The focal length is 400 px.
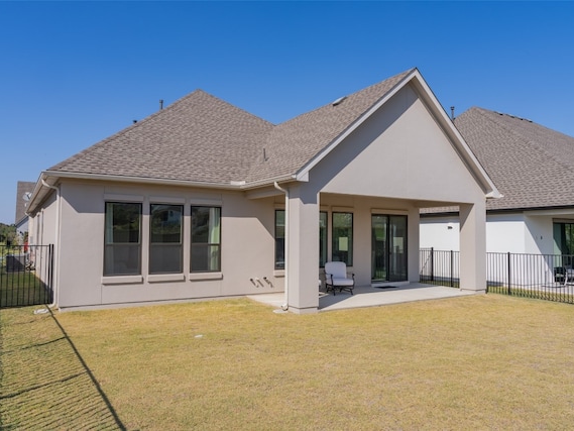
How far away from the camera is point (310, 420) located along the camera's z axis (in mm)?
4370

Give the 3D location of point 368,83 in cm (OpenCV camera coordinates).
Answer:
(295, -478, 1444)

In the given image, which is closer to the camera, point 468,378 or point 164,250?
point 468,378

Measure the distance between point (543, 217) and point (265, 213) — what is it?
1235cm

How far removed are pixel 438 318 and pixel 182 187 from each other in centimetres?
793

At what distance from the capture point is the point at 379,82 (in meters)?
13.2

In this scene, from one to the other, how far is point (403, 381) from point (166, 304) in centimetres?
778

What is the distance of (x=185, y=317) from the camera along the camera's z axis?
32.3 ft

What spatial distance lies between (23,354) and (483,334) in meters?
8.72

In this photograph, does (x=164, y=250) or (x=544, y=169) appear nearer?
(x=164, y=250)

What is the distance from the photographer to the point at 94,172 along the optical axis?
10448mm

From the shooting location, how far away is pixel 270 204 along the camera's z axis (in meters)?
13.3

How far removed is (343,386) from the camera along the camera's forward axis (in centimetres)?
540

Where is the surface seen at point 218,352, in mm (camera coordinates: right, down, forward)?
(-1190, 2377, 6931)

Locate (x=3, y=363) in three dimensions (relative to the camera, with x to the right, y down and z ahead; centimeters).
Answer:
(-437, 229, 618)

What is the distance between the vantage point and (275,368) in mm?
6083

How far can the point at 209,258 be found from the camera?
12306 mm

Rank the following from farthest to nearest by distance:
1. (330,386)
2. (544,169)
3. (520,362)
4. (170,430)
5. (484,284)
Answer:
(544,169), (484,284), (520,362), (330,386), (170,430)

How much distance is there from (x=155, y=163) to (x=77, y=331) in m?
5.28

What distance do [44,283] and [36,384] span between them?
37.3ft

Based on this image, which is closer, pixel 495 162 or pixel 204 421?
pixel 204 421

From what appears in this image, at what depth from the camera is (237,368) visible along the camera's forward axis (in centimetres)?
608

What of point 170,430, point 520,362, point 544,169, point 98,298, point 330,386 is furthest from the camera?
point 544,169
